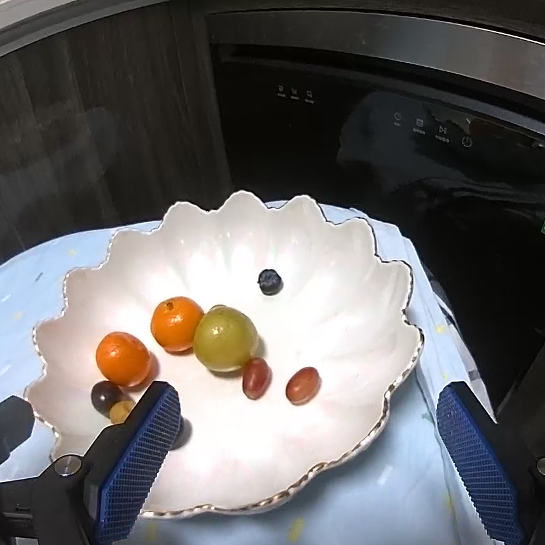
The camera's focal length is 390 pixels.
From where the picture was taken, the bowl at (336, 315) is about 12.1 in away.
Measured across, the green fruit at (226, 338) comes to 1.8 in.
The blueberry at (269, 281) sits 13.3 in from the camera.
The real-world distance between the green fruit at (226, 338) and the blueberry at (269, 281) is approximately 3.5 in.
